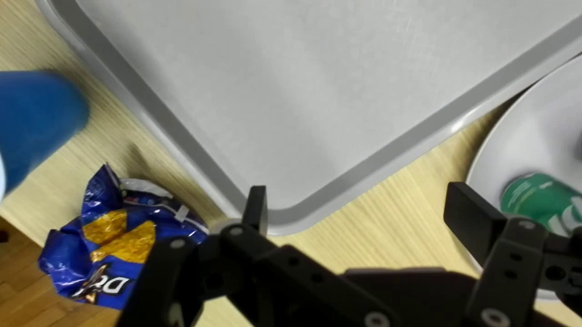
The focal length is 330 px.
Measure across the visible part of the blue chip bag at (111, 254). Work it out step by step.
Real span: about 12.1 cm
Edge pixels: (75, 300), (163, 189)
Span in pixels = sqrt((163 - 75)^2 + (300 - 189)^2) = 142 px
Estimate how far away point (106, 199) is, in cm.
26.1
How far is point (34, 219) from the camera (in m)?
0.313
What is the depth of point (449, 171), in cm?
31.5
